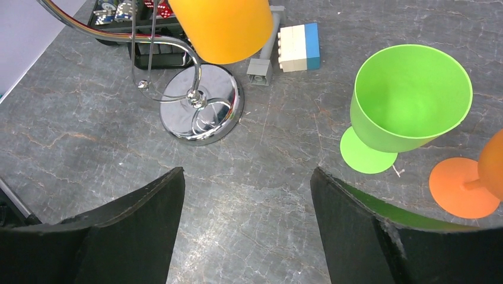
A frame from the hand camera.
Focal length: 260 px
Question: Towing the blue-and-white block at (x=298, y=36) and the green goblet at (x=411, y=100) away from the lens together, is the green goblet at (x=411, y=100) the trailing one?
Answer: yes

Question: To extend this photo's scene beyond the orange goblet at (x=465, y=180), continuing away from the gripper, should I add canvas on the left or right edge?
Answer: right

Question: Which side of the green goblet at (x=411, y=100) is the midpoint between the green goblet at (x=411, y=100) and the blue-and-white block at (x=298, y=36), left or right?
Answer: left

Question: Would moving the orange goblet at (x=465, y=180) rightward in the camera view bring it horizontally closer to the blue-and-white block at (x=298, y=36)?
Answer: no

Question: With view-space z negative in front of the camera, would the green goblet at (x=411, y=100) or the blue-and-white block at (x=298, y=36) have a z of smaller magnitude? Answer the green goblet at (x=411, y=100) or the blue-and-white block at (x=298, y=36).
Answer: the green goblet

